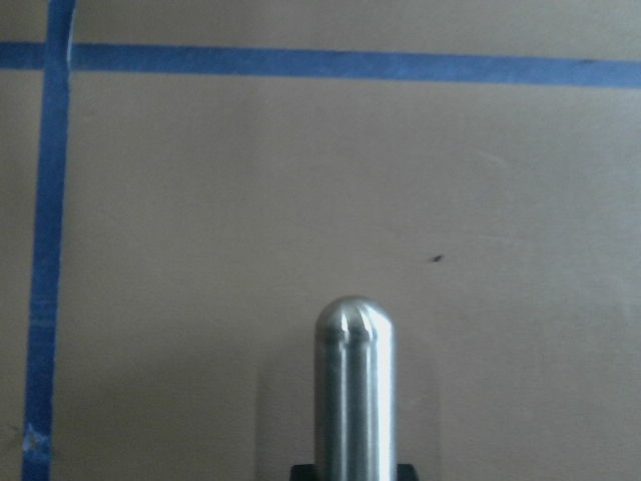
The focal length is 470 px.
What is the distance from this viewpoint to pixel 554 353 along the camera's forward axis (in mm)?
161

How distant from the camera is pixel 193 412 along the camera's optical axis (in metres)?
0.16

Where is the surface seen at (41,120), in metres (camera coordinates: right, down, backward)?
(-0.097, -0.042, -0.161)

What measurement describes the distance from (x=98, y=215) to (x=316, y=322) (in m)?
0.08

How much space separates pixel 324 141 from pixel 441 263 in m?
0.06

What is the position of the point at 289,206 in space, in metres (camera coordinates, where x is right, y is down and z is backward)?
(-0.011, -0.013, -0.161)

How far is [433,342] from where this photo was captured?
161mm

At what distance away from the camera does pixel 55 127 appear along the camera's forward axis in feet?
0.53

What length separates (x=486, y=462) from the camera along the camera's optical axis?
0.16 m

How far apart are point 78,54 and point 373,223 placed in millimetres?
118

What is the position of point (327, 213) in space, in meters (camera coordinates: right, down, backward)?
(0.002, -0.010, -0.161)

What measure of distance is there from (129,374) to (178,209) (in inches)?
2.31

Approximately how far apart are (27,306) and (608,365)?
202 millimetres

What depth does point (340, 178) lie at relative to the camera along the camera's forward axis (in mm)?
162

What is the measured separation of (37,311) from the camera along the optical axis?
159 mm

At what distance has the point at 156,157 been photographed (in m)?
0.16

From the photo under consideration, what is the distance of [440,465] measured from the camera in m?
0.16

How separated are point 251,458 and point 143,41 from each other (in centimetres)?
14.9
